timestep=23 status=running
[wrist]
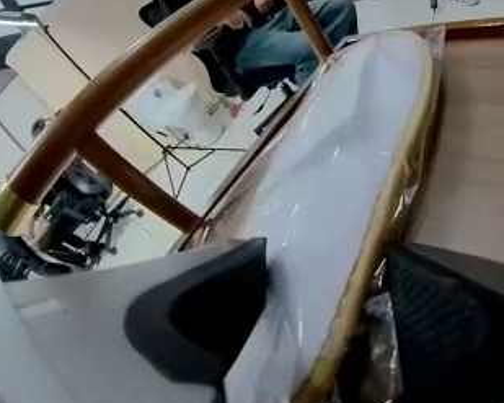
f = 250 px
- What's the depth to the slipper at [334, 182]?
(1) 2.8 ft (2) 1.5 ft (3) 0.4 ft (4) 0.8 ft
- (3) 0.4 ft
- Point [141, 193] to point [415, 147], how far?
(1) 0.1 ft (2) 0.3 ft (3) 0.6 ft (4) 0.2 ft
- (3) 0.6 ft
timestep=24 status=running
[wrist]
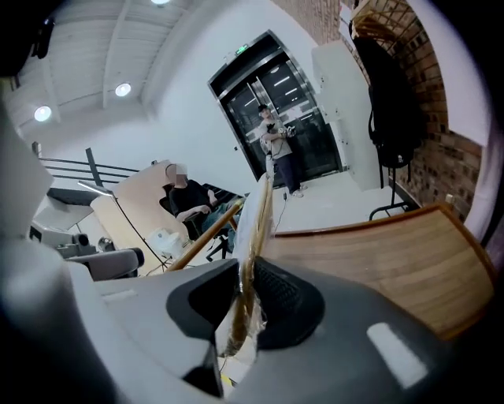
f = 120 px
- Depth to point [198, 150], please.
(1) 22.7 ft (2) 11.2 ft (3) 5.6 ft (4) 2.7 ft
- (2) 11.2 ft
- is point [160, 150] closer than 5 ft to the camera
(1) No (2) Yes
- (1) No
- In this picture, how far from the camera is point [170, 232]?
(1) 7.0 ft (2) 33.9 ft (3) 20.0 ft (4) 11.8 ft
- (1) 7.0 ft
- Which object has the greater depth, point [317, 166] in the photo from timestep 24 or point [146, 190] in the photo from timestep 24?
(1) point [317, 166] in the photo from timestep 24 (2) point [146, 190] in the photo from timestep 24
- (1) point [317, 166] in the photo from timestep 24
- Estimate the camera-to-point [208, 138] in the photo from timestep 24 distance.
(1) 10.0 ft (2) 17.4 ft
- (1) 10.0 ft
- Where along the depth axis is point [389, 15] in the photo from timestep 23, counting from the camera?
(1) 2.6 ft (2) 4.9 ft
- (2) 4.9 ft
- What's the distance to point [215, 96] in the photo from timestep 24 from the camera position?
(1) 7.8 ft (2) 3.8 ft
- (1) 7.8 ft
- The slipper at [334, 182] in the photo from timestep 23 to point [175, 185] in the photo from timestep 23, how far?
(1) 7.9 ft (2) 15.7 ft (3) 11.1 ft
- (1) 7.9 ft
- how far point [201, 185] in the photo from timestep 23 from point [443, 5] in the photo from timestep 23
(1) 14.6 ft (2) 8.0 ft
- (2) 8.0 ft
